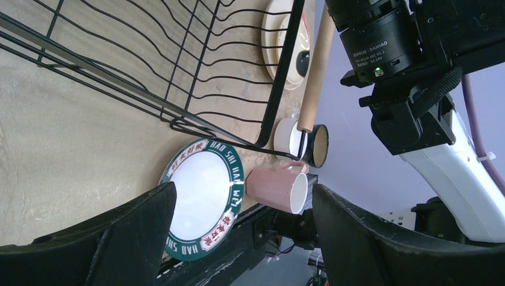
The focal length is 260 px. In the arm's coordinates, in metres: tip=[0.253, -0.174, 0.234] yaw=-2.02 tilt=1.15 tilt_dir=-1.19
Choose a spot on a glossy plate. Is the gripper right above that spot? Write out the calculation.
Glossy plate: at (204, 170)
Going straight down, the gripper lands at: (74, 154)
Offset right in the image ~ 0.188 m
Offset up in the image ~ -0.048 m
Image right, in the arm's axes = (cos(yaw), sin(yaw)) = (cos(-2.02), sin(-2.02)) = (-0.434, -0.901)
Image up, in the arm's axes = (-sin(yaw), cos(yaw)) = (0.901, -0.434)
Move = offset right * image right + offset up * image up = 0.188 * (-0.434, -0.901) + (-0.048) * (0.901, -0.434) = (-0.125, -0.149) m
Goal = tip + move = (0.253, -0.174) + (-0.125, -0.149) = (0.128, -0.323) m
Distance to move = sqrt((-0.125)**2 + (-0.149)**2) = 0.194 m
Lined up (within 0.02 m)? 0.194 >= 0.02, so no
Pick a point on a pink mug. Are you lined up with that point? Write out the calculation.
Pink mug: at (276, 185)
Going straight down, the gripper lands at: (74, 154)
Offset right in the image ~ 0.311 m
Offset up in the image ~ -0.090 m
Image right, in the arm's axes = (cos(yaw), sin(yaw)) = (cos(-2.02), sin(-2.02)) = (-0.434, -0.901)
Image up, in the arm's axes = (-sin(yaw), cos(yaw)) = (0.901, -0.434)
Move = offset right * image right + offset up * image up = 0.311 * (-0.434, -0.901) + (-0.090) * (0.901, -0.434) = (-0.216, -0.241) m
Goal = tip + move = (0.253, -0.174) + (-0.216, -0.241) = (0.037, -0.415) m
Distance to move = sqrt((-0.216)**2 + (-0.241)**2) = 0.324 m
Lined up (within 0.02 m)? 0.324 >= 0.02, so no
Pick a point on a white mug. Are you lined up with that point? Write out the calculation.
White mug: at (288, 135)
Going straight down, the gripper lands at: (74, 154)
Offset right in the image ~ 0.412 m
Offset up in the image ~ 0.000 m
Image right, in the arm's axes = (cos(yaw), sin(yaw)) = (cos(-2.02), sin(-2.02)) = (-0.434, -0.901)
Image up, in the arm's axes = (-sin(yaw), cos(yaw)) = (0.901, -0.434)
Move = offset right * image right + offset up * image up = 0.412 * (-0.434, -0.901) + 0.000 * (0.901, -0.434) = (-0.179, -0.371) m
Goal = tip + move = (0.253, -0.174) + (-0.179, -0.371) = (0.074, -0.545) m
Distance to move = sqrt((-0.179)**2 + (-0.371)**2) = 0.412 m
Lined up (within 0.02 m)? 0.412 >= 0.02, so no
